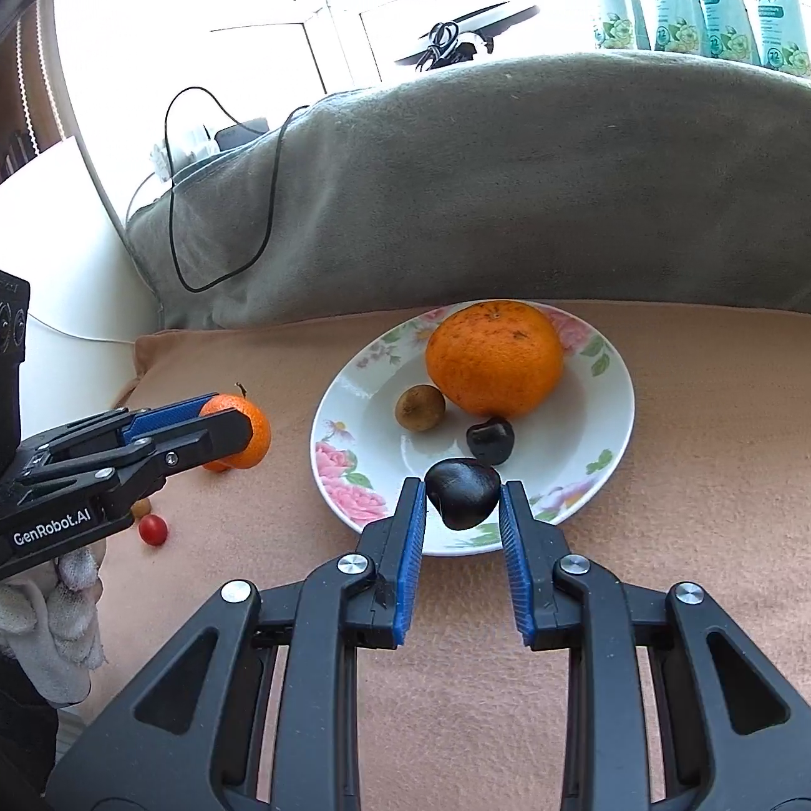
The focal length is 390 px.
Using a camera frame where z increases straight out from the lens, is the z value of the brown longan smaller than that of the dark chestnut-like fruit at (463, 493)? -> no
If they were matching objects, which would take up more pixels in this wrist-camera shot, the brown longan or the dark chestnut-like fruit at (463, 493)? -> the dark chestnut-like fruit
